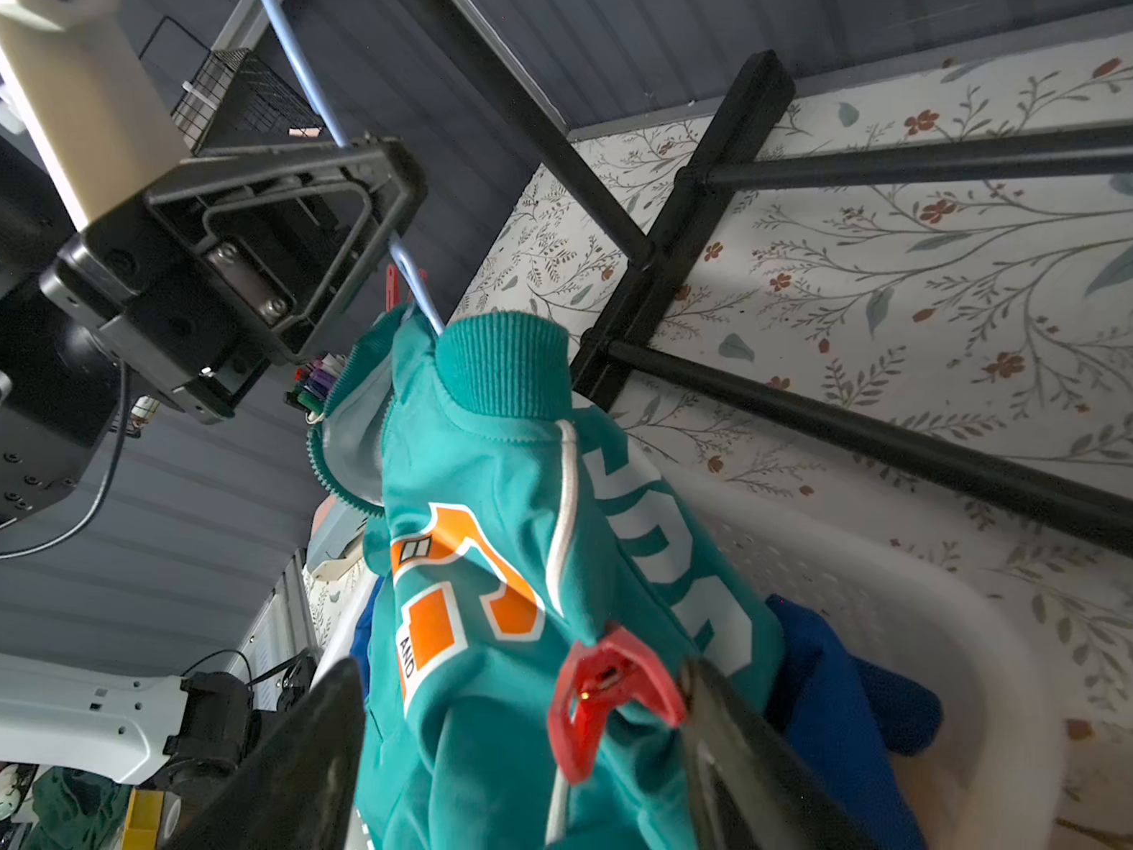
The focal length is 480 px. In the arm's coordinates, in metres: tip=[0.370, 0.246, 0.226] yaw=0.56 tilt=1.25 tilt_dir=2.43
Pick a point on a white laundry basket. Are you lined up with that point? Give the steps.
White laundry basket: at (905, 614)
Where the gripper would land if lowered straight down: (575, 698)
Gap right in the image ≈ 0.054 m
Gap up in the image ≈ 0.030 m
Image right, in the arm's axes = (cos(yaw), sin(yaw)) = (cos(0.56), sin(0.56)) = (0.847, 0.531)
Image up, in the arm's axes = (-sin(yaw), cos(yaw)) = (-0.531, 0.847)
Move = gap right · image right + gap up · image up = 0.054 · (0.847, 0.531) + 0.030 · (-0.531, 0.847) = (0.030, 0.054) m
Goal = tip + move = (0.370, 0.246) + (0.030, 0.054) = (0.400, 0.300) m
Distance to move = √(0.030² + 0.054²) = 0.062 m
Lined up (within 0.02 m)? 0.062 ≥ 0.02, so no
